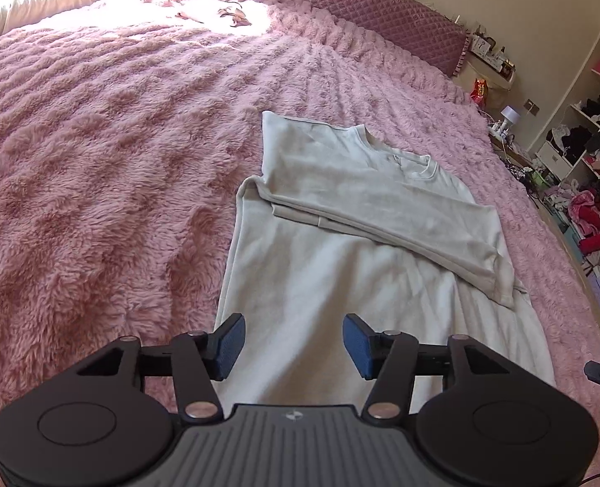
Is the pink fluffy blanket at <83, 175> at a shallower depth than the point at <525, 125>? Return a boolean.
True

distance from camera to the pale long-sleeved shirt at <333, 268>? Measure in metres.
Roughly 0.30 metres.

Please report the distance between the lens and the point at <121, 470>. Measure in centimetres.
Roughly 4 centimetres.

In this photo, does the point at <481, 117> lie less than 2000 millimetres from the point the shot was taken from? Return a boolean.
True

